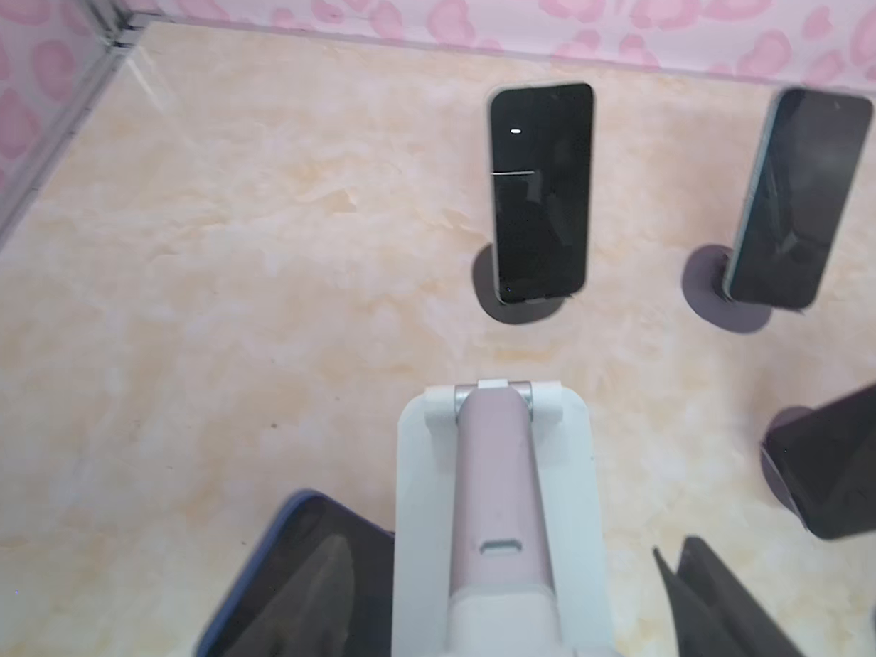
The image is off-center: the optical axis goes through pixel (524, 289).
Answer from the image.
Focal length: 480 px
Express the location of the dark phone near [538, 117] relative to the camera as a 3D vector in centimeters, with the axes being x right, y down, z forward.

(1.9, -10.3, 29.9)

